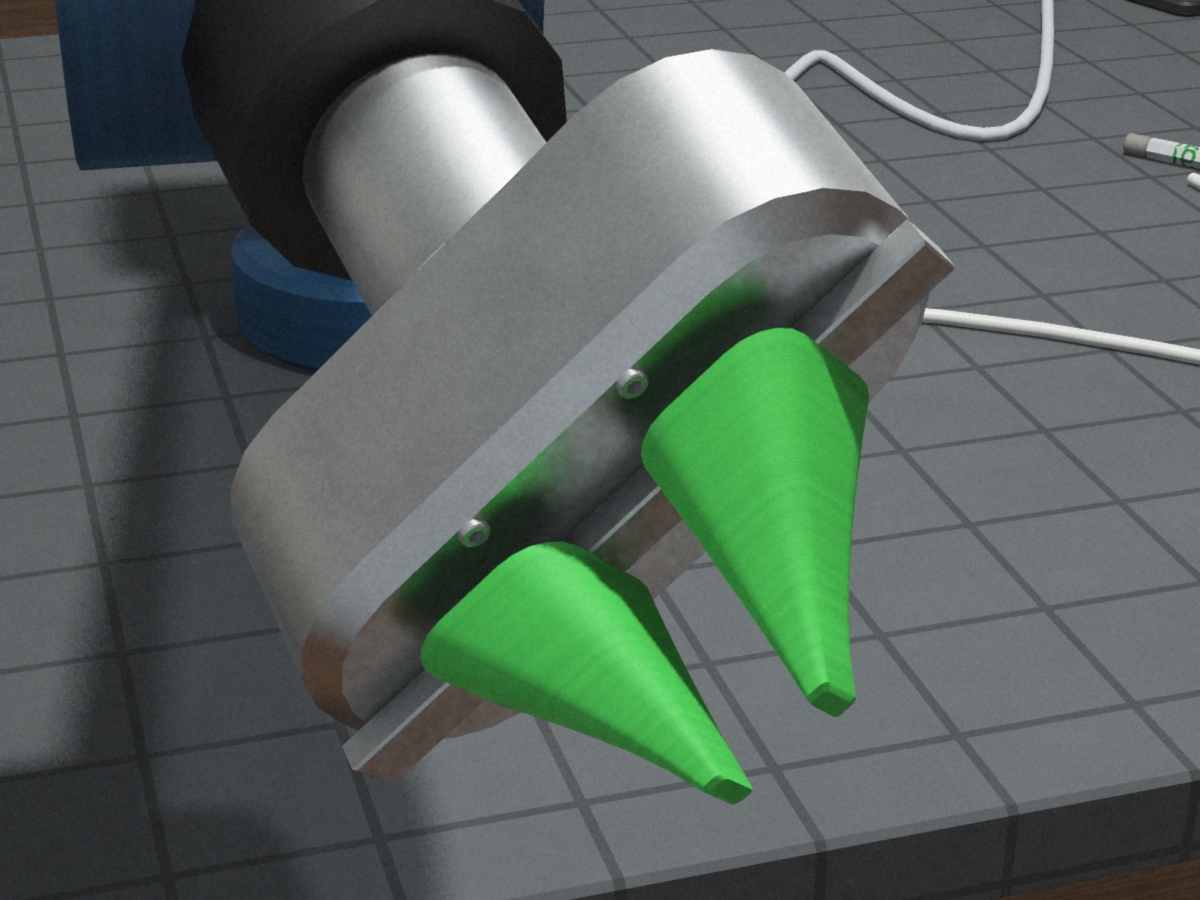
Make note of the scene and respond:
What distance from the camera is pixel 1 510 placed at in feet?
2.323

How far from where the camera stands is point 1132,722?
604 millimetres

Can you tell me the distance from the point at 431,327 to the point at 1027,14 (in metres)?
0.913

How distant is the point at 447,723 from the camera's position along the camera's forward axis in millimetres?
363

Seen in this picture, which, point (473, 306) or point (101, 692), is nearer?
point (473, 306)

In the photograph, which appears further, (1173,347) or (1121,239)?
(1121,239)

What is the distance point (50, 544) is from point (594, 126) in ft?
1.277

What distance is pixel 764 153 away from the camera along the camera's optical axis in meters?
0.335

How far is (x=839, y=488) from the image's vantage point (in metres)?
0.334

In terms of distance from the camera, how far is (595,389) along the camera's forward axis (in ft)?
1.093

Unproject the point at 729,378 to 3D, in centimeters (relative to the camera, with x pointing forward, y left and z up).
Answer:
(32.8, -1.9, 1.1)

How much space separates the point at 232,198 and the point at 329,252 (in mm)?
542

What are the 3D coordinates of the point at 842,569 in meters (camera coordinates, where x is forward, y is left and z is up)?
(0.329, -0.036, -0.018)

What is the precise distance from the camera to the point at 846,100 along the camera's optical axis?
107.2 centimetres

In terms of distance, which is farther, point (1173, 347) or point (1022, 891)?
point (1173, 347)

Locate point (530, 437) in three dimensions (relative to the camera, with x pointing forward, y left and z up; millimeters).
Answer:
(336, 10, 2)

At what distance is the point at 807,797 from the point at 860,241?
10.56 inches

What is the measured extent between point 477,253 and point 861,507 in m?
0.376

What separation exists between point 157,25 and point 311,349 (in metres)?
0.375

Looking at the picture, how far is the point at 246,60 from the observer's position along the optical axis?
40.0 centimetres

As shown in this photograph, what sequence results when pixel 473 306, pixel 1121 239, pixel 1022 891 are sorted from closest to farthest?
pixel 473 306 → pixel 1022 891 → pixel 1121 239

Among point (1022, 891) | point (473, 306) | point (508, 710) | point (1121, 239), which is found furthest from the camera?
point (1121, 239)

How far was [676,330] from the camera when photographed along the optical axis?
33.0 centimetres
